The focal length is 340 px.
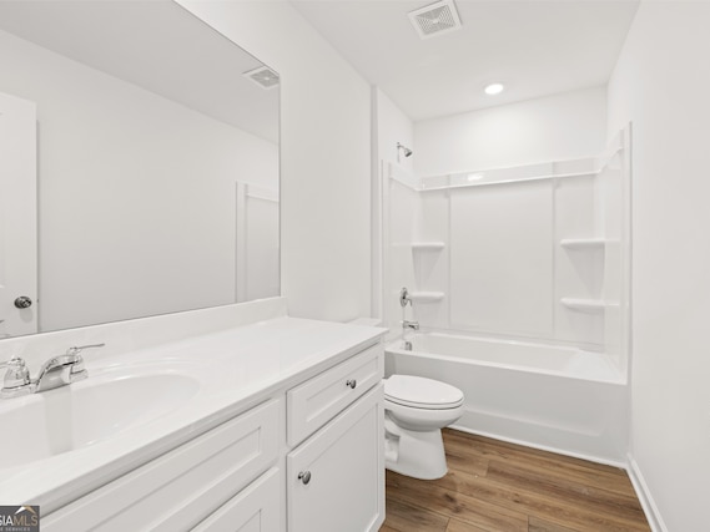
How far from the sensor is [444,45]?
7.01ft

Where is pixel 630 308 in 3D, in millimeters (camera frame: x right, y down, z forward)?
(1539, 237, 1889)

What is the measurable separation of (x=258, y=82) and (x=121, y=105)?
2.22 ft

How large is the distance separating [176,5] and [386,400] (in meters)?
1.99

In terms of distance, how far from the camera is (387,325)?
2.73 m

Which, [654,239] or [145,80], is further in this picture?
[654,239]

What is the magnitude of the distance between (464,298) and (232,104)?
2448 millimetres

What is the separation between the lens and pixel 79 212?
99 cm

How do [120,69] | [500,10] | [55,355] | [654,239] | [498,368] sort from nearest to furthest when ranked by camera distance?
[55,355] < [120,69] < [654,239] < [500,10] < [498,368]

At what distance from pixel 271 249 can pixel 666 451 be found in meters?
1.87

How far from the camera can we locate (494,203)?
2.98 meters

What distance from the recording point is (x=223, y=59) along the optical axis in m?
1.44

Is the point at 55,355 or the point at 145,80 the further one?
the point at 145,80

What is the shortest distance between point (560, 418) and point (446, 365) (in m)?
0.73

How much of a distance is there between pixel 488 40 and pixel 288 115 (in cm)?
134

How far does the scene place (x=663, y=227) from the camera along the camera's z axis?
4.67 feet

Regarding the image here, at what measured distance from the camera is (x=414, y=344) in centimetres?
304

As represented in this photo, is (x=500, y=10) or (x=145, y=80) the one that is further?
(x=500, y=10)

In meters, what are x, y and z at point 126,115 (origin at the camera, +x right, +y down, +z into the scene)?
(-0.73, -0.49, 1.11)

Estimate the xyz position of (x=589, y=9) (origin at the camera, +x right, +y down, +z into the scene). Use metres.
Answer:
(1.27, -1.39, 1.84)

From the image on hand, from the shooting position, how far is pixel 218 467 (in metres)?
0.71

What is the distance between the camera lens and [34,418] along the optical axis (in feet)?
2.42

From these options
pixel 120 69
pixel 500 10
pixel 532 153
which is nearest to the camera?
pixel 120 69
